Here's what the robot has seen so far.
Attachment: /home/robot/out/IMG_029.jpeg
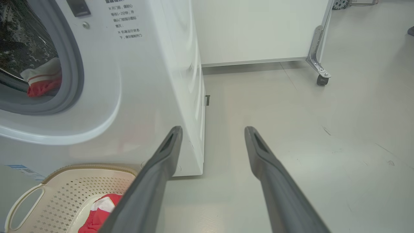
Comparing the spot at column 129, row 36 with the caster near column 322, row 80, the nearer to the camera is the spot at column 129, row 36.
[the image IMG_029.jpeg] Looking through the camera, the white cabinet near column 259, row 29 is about 74.7 cm away.
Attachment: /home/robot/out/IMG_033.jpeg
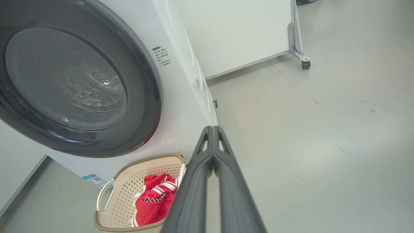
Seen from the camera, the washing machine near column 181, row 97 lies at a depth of 45.4 cm.
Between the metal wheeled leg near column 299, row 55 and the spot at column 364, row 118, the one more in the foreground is the spot at column 364, row 118.
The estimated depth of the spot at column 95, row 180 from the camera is 66.6 cm.
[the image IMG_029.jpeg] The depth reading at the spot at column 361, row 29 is 122.4 cm.
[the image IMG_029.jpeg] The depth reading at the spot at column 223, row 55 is 84.9 cm.
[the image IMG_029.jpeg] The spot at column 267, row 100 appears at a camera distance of 73.7 cm.
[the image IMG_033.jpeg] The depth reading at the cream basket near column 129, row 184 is 60.7 cm.
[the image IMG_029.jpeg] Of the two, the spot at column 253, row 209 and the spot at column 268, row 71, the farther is the spot at column 268, row 71.
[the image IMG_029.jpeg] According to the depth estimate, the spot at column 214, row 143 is 60.4 cm from the camera.
